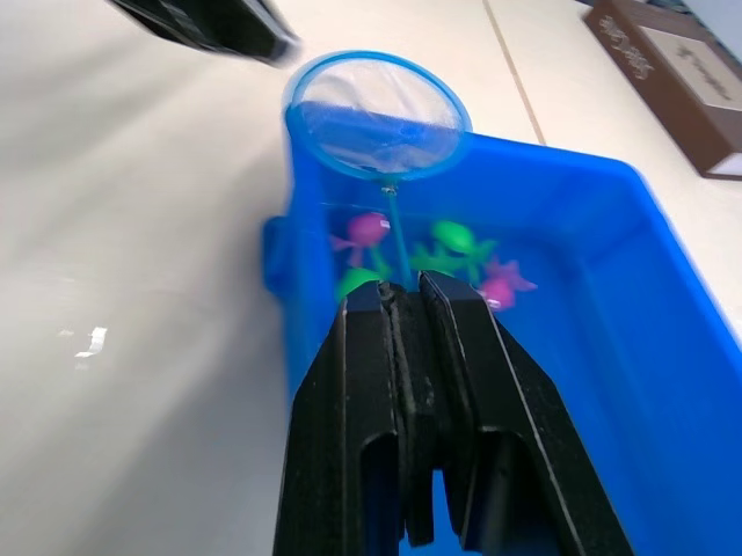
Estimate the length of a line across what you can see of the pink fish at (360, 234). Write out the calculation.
Actual size ≈ 1.7 cm
Edges: (349, 223), (374, 247)
Apparent size = √((374 − 349)² + (247 − 223)²) = 35 px
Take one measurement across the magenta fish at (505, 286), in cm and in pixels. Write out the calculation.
Actual size ≈ 2.3 cm
Edges: (488, 265), (515, 299)
Apparent size = √((515 − 488)² + (299 − 265)²) = 43 px
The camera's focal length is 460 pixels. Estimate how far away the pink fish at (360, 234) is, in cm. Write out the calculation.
Depth = focal length × actual size / apparent size = 460 × 1.7 / 35 = 22.3 cm
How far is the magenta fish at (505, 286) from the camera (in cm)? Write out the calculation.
Depth = focal length × actual size / apparent size = 460 × 2.3 / 43 = 24.6 cm
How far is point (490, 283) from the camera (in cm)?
24.2
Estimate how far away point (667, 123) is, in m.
0.465
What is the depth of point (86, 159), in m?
0.218
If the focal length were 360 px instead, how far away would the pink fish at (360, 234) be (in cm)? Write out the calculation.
Depth = focal length × actual size / apparent size = 360 × 1.7 / 35 = 17.5 cm
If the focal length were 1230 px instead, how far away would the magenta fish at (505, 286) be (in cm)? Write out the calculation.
Depth = focal length × actual size / apparent size = 1230 × 2.3 / 43 = 65.8 cm
